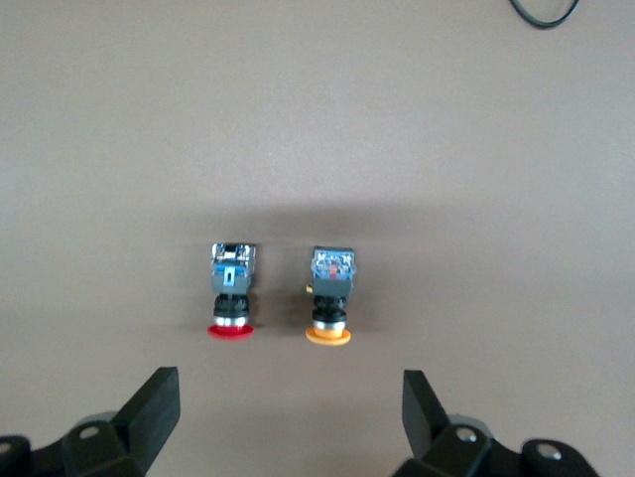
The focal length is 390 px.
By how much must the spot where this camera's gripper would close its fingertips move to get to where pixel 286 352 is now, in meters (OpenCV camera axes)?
(-0.020, 0.043, 0.189)

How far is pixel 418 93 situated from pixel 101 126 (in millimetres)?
269

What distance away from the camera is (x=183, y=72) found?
1.040ft

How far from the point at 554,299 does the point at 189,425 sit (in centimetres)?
36.0

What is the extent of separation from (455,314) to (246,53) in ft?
0.96

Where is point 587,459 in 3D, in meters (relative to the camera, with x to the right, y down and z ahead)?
(0.262, 0.215, 0.373)

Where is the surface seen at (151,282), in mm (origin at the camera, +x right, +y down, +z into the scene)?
(-151, 38, 341)

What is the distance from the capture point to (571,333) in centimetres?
35.5

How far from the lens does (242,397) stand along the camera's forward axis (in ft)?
1.17

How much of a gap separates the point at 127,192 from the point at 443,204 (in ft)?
0.90

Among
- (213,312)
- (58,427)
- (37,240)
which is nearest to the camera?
(213,312)

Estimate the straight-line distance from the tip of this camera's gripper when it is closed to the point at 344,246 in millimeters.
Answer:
187

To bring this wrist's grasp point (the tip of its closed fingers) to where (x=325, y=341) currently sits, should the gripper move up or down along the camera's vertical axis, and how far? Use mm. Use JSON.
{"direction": "down", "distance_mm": 24}

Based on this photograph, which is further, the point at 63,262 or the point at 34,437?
the point at 34,437

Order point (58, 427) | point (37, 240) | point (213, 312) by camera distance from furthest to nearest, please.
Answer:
point (58, 427) → point (37, 240) → point (213, 312)

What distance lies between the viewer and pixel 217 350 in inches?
13.82

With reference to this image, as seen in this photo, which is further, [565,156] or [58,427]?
[58,427]

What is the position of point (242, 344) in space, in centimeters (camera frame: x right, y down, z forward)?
(-7.1, 9.5, 35.1)

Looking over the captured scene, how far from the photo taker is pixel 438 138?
328mm

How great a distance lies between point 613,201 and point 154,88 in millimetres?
411

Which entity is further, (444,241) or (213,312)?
(444,241)

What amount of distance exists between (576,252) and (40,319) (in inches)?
19.26

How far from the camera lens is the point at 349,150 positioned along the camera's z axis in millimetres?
328

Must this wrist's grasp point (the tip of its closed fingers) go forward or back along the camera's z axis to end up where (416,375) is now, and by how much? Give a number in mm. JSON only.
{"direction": "back", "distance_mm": 23}

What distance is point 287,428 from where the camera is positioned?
36.3 cm

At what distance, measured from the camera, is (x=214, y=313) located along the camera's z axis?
31.2cm

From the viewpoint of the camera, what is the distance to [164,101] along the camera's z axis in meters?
0.32
